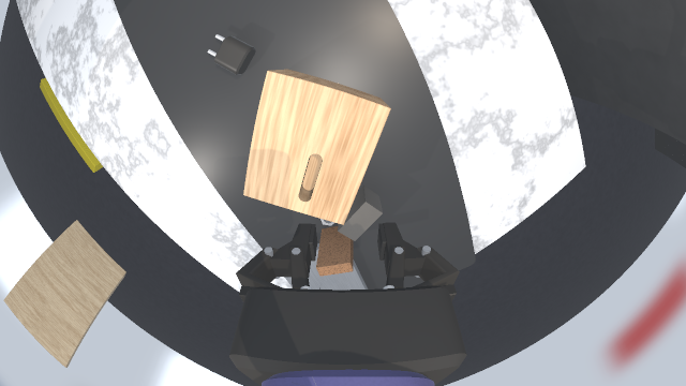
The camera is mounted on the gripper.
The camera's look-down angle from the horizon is 61 degrees.
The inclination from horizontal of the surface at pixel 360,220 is 0 degrees.
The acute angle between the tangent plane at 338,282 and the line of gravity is 84 degrees.
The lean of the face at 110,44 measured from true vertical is 90 degrees.
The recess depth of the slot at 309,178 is 23 millimeters.
